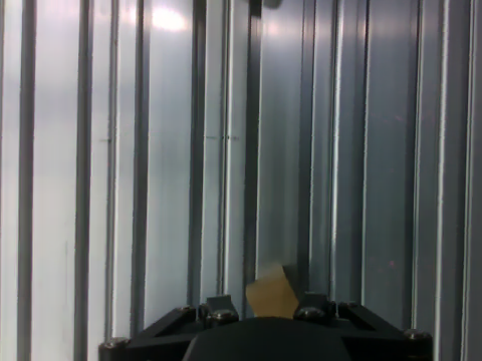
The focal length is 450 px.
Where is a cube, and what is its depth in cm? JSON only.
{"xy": [271, 294], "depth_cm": 31.0}
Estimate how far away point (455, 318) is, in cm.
33.8
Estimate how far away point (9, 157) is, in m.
0.32
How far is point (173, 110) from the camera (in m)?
0.33
